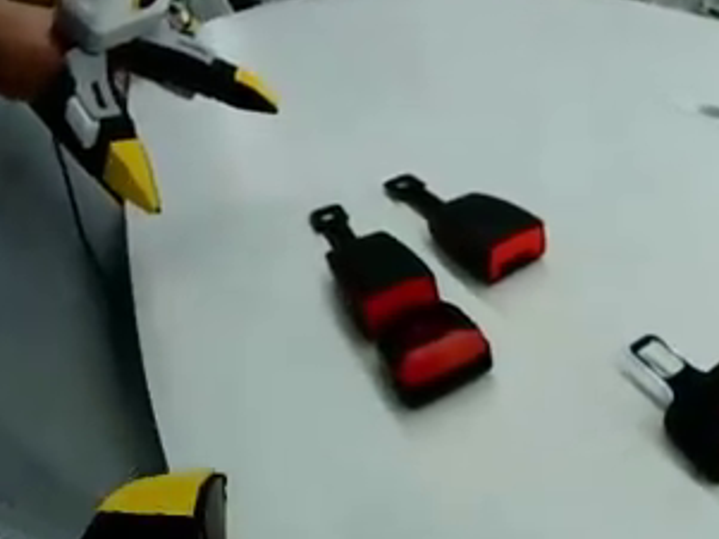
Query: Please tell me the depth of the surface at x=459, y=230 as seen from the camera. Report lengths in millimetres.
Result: 325 millimetres
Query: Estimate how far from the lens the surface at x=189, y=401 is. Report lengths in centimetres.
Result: 28.9 centimetres
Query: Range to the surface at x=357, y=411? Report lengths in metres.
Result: 0.263 metres
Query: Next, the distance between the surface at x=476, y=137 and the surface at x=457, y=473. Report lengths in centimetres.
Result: 35.7 centimetres
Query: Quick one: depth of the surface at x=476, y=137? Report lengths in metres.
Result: 0.486 metres
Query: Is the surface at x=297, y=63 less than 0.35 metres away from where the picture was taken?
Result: no
